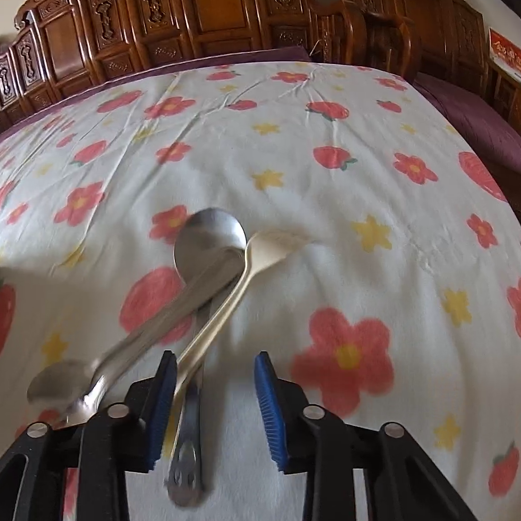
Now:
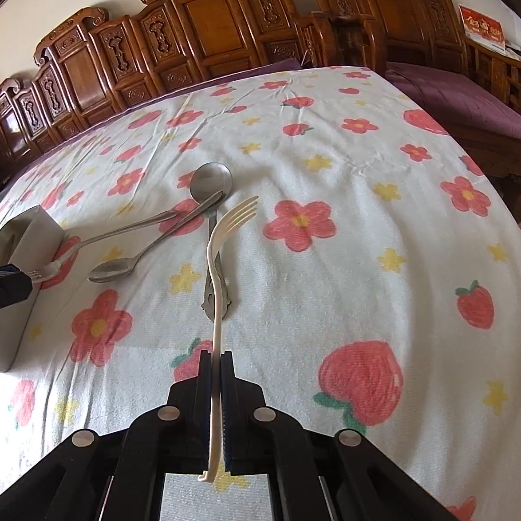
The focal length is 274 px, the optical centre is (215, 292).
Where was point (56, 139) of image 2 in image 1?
[26, 110]
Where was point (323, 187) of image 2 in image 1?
[383, 290]
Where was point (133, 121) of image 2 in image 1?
[106, 101]
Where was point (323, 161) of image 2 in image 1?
[378, 230]
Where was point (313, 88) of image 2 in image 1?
[342, 92]
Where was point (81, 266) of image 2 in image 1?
[18, 346]
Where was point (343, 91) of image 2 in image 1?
[382, 104]
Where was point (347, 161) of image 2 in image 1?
[410, 238]
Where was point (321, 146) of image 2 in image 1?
[373, 199]
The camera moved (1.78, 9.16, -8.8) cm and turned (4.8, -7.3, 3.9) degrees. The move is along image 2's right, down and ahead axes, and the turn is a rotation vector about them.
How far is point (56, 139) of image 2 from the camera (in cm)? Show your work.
In image 1: (26, 110)
Lens distortion: too large to triangulate
Estimated depth ~ 122.6 cm
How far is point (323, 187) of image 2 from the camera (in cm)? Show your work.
In image 1: (383, 290)
Lens distortion: too large to triangulate
Estimated depth ~ 20.9 cm
